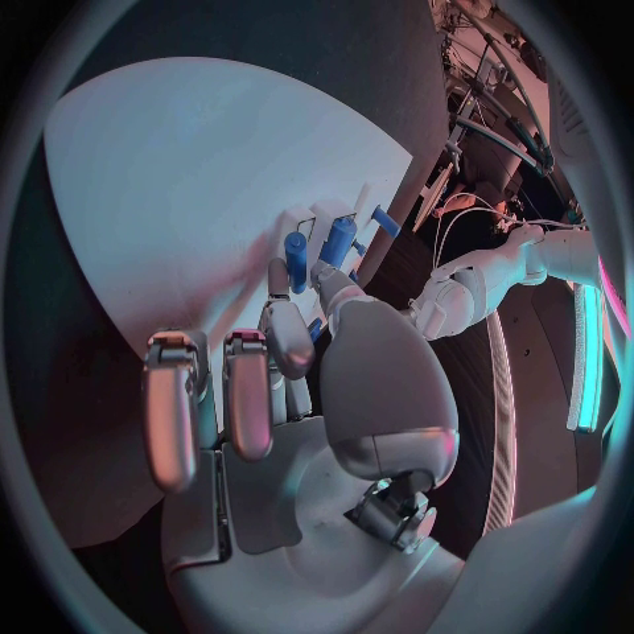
distance from the surface at (215, 363) to the surface at (263, 271) is roughly 0.086 meters
Measured point to point, the surface at (311, 296) and the surface at (171, 176) are 0.218 meters apart.
In the comparison between the surface at (355, 161) and the surface at (311, 296), the closer to the camera is the surface at (355, 161).
The camera is separated from the surface at (171, 176) by 0.047 meters.
Measured from the camera, the surface at (263, 271) is 0.132 meters away.
The surface at (337, 204) sits 0.144 meters from the camera.
